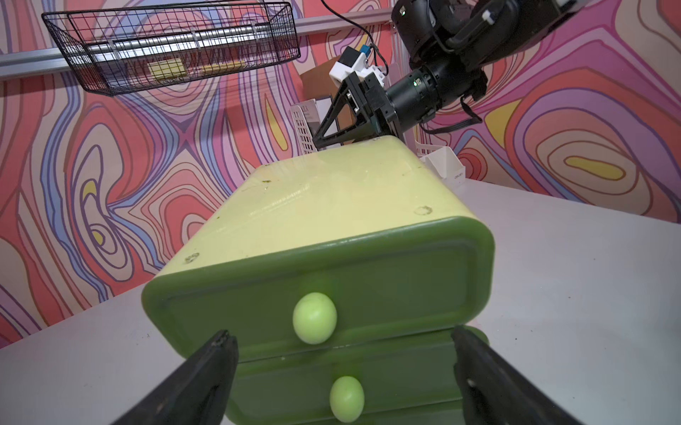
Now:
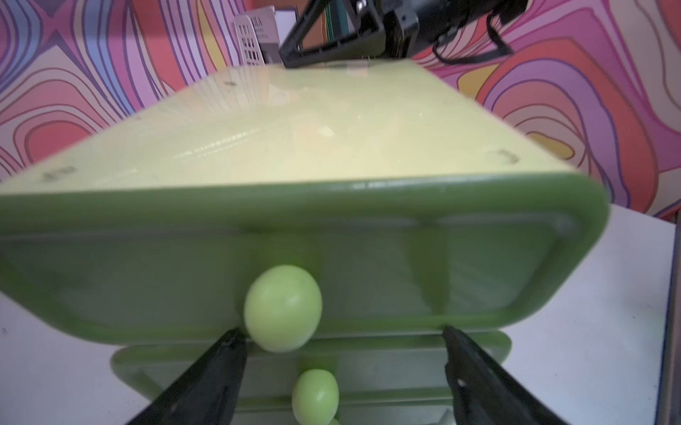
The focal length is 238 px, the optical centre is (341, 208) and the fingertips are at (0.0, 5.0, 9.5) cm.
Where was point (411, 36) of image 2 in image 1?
[394, 121]
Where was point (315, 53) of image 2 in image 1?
[332, 138]
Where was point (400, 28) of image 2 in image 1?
[385, 118]
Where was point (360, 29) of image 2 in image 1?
[357, 123]
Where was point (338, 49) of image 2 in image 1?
[346, 135]
